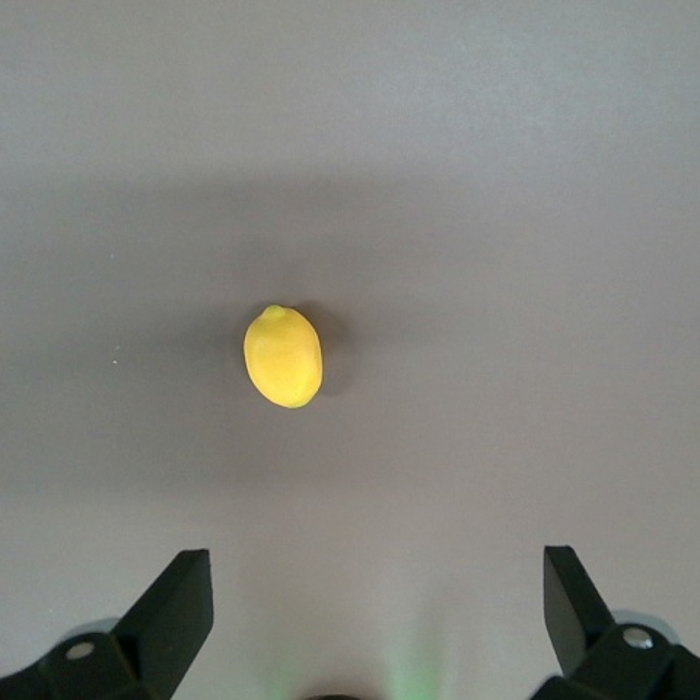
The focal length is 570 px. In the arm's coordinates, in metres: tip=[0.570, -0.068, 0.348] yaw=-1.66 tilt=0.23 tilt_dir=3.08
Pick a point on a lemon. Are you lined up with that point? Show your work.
Lemon: at (283, 358)
Spot straight below the gripper: (395, 285)
Offset right in the picture ≈ -0.092 m
Offset up in the picture ≈ -0.047 m
Picture right, in the arm's axes = (cos(yaw), sin(yaw)) = (cos(-1.66), sin(-1.66)) = (-0.089, -0.996)
Picture up, in the arm's axes = (-sin(yaw), cos(yaw)) = (0.996, -0.089)
Move = offset right × picture right + offset up × picture up = -0.092 × (-0.089, -0.996) + (-0.047) × (0.996, -0.089) = (-0.039, 0.096) m
Target = tip + move = (0.570, -0.068) + (-0.039, 0.096) = (0.531, 0.028) m
Distance to move = √((-0.039)² + 0.096²) = 0.104 m
Lined up (within 0.02 m)? 0.104 ≥ 0.02, so no
